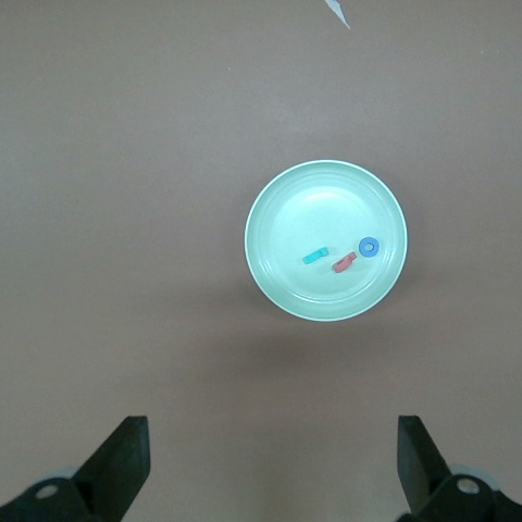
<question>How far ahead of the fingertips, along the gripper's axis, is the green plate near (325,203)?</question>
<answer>It's 37.2 cm.</answer>
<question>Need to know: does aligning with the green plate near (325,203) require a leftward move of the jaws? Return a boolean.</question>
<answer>False</answer>
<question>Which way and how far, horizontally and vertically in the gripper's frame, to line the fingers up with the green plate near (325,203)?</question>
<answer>It's 4.0 cm right and 10.7 cm up in the gripper's frame.</answer>
